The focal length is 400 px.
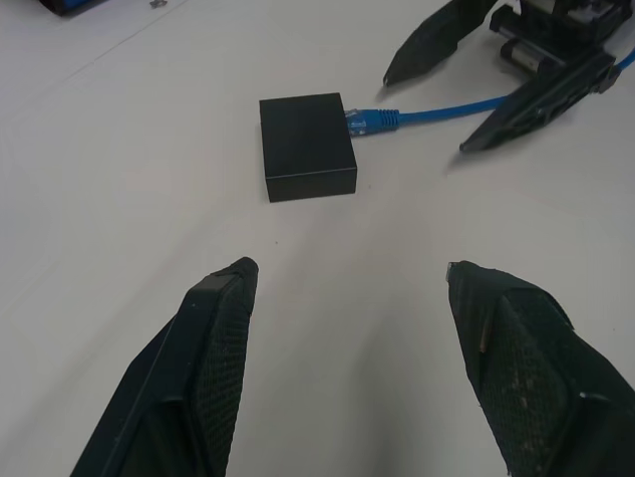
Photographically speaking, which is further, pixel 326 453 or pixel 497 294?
pixel 326 453

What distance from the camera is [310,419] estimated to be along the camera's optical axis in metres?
0.137

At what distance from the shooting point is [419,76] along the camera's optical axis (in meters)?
0.241

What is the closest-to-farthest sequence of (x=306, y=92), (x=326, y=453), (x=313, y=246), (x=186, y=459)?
(x=186, y=459) < (x=326, y=453) < (x=313, y=246) < (x=306, y=92)

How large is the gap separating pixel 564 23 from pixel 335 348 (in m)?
0.199

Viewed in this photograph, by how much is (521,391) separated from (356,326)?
9.5cm

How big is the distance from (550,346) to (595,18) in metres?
0.201

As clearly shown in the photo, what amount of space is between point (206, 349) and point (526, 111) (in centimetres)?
18.5

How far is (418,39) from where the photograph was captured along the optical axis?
0.730 ft

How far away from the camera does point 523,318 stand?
67mm

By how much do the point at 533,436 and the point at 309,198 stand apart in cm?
15.0

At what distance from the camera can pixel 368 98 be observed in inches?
9.11

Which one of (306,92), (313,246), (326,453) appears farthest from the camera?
(306,92)

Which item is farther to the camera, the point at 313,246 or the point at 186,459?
the point at 313,246

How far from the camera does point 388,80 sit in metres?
0.228

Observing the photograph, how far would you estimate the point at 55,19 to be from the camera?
291mm

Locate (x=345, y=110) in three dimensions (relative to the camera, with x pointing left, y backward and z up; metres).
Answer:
(-0.016, -0.221, 0.071)

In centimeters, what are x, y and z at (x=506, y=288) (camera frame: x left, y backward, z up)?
(-3.6, -7.4, -1.0)

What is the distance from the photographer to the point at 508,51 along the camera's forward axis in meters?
0.231

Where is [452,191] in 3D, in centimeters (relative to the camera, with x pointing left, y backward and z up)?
(-6.7, -19.5, 2.3)

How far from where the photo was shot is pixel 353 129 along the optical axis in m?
0.214

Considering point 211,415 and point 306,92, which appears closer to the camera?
point 211,415

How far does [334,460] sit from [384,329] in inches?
1.99
